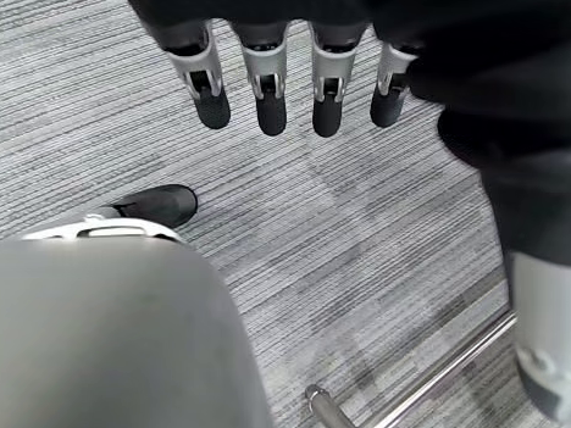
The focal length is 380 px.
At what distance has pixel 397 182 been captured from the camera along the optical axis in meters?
0.72

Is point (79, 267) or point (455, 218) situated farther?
point (455, 218)

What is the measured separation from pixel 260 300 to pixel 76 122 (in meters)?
0.38

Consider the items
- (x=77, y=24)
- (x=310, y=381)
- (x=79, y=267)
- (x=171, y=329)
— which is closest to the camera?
(x=171, y=329)

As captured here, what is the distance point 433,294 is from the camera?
0.74 meters

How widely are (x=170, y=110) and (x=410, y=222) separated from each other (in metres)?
0.47

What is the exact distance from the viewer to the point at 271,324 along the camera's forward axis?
2.113 ft

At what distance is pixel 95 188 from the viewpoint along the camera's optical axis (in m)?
0.58

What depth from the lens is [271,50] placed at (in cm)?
13.3

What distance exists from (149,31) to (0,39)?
0.61 meters

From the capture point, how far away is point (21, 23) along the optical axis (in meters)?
0.56

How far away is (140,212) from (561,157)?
0.57 m

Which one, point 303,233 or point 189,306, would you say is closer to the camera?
point 189,306

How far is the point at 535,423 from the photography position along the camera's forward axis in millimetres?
797

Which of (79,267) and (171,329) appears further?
(79,267)

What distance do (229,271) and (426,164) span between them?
0.43m

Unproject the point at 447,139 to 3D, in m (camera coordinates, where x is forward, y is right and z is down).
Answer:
(0.052, 0.023, -0.010)

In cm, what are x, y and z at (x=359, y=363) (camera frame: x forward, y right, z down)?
(68.7, 13.4, 27.4)

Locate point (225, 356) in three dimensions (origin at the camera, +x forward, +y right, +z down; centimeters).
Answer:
(15.7, -2.4, 5.8)

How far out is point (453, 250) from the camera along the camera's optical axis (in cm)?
75.6

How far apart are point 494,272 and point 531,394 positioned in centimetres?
81.4

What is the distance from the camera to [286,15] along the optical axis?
2.99 inches

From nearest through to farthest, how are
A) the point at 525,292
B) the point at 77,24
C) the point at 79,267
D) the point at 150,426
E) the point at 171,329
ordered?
the point at 525,292 < the point at 150,426 < the point at 171,329 < the point at 79,267 < the point at 77,24
